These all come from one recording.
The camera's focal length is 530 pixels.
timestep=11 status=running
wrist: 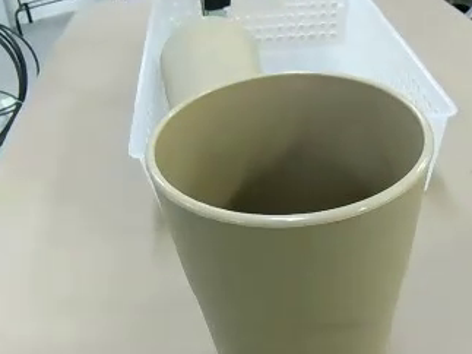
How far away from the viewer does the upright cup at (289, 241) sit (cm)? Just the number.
12.9
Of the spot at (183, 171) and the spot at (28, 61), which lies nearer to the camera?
spot at (183, 171)
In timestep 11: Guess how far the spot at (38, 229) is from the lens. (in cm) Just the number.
39.8
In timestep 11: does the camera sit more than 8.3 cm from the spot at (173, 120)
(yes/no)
Yes
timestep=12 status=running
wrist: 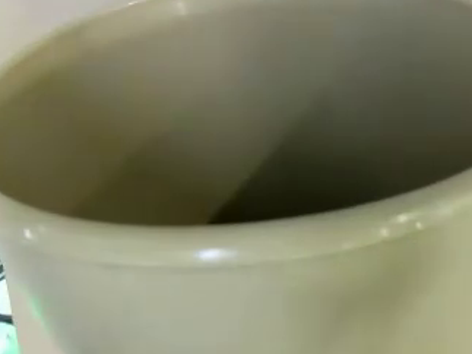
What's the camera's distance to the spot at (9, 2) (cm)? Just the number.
32.4
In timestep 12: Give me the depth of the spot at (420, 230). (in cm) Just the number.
4.8
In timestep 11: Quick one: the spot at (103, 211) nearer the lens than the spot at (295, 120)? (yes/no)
No
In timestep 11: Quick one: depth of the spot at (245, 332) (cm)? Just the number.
16.2
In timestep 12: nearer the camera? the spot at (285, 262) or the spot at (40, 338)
spot at (285, 262)
